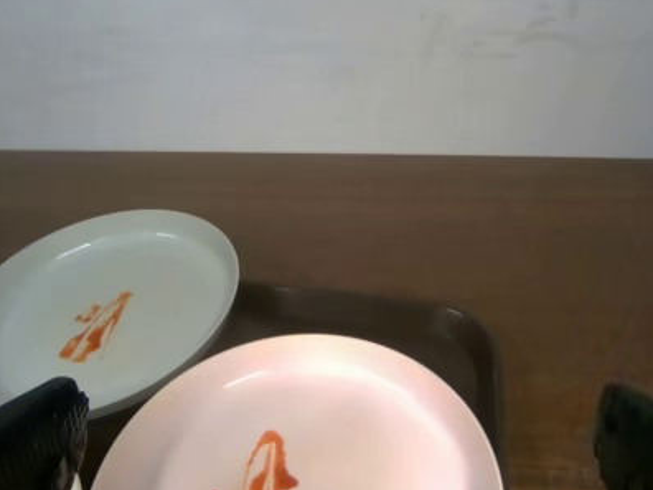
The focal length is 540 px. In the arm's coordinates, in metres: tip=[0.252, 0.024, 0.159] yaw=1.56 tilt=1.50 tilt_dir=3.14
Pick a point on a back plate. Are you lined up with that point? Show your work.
Back plate: at (96, 327)
Going straight down, the gripper lands: below the picture
Error right in the picture ≈ -0.172 m
Error up in the picture ≈ 0.211 m
Picture right, in the arm's axes = (cos(yaw), sin(yaw)) = (cos(1.56), sin(1.56)) = (0.011, 1.000)
Picture up, in the arm's axes = (-sin(yaw), cos(yaw)) = (-1.000, 0.011)
Move = error right · picture right + error up · picture up = -0.172 · (0.011, 1.000) + 0.211 · (-1.000, 0.011) = (-0.213, -0.170) m
Target = tip + move = (0.252, 0.024) + (-0.213, -0.170) = (0.039, -0.146) m
Distance to move = √((-0.213)² + (-0.170)²) = 0.273 m
Lined up (within 0.02 m)? 0.273 ≥ 0.02, so no
